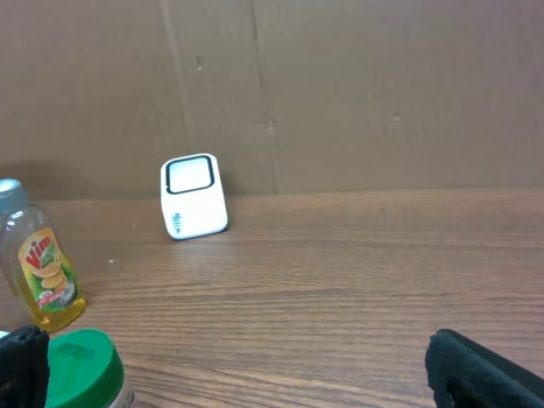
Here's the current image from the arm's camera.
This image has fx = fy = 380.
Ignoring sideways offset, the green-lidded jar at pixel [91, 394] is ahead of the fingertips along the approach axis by 9 centimetres.
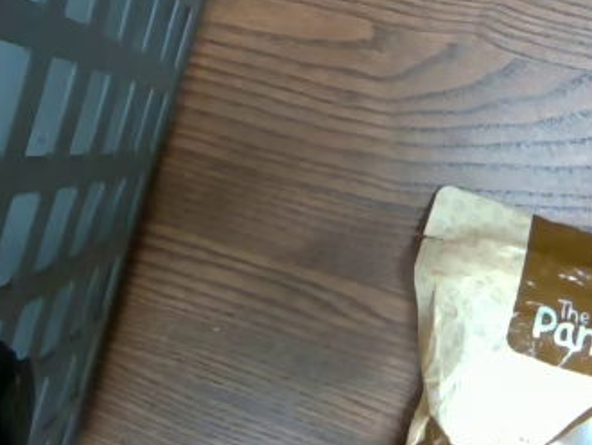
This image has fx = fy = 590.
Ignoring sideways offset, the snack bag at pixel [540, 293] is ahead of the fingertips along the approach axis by 12 centimetres.
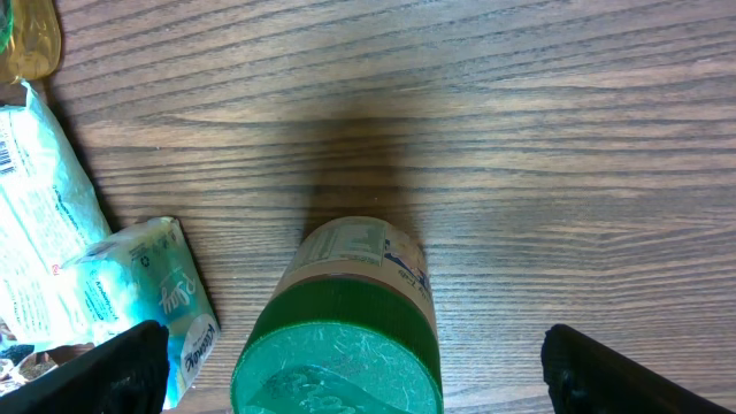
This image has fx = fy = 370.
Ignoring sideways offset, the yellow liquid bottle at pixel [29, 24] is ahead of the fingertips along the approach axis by 9 centimetres.
